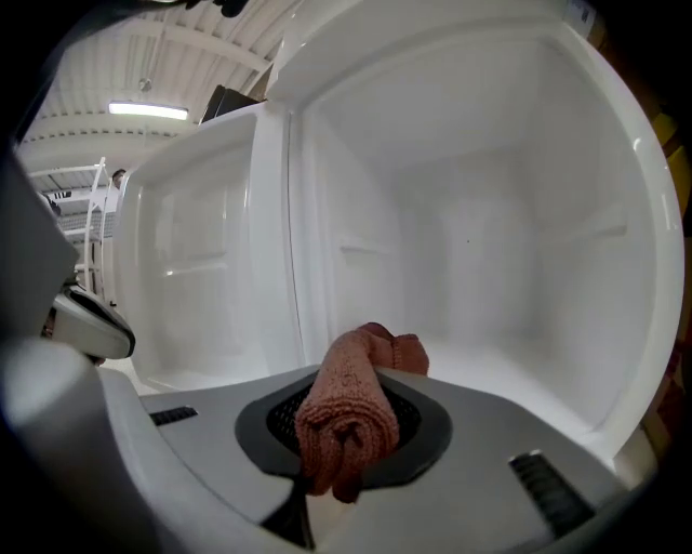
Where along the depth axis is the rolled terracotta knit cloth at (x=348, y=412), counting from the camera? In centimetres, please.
~4.7 centimetres
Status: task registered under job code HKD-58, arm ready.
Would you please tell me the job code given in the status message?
The job code is HKD-58.
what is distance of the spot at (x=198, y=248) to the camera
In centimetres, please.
~15.6 centimetres
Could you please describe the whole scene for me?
The view looks into a glossy white open compartment, with a similar white panel or door with moulded ridges standing beside it on the left. A grey and black device with a rolled reddish-brown cloth sits at the bottom of the view. In the upper left there is a pale ribbed ceiling with a bright rectangular light, and white shelving below it.
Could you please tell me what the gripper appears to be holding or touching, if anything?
A rolled reddish-brown cloth.
